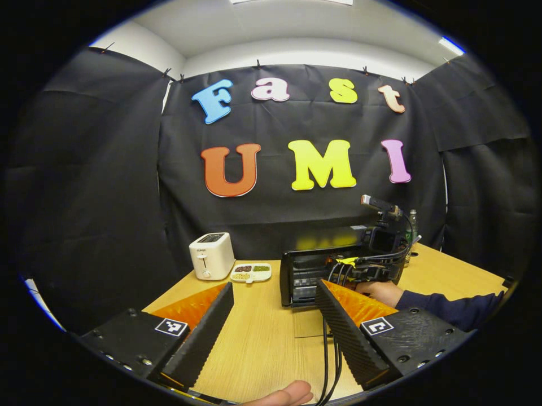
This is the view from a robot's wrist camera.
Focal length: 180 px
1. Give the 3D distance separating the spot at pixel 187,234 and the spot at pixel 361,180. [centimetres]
Approx. 93.0 centimetres.
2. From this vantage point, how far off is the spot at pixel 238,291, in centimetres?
Approx. 47.8 centimetres.
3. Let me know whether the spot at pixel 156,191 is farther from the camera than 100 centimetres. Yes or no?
No.
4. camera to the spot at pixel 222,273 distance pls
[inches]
Approx. 21.7 inches.
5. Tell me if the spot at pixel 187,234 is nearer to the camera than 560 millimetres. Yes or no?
No.
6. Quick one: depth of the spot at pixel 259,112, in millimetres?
Approx. 832 millimetres.
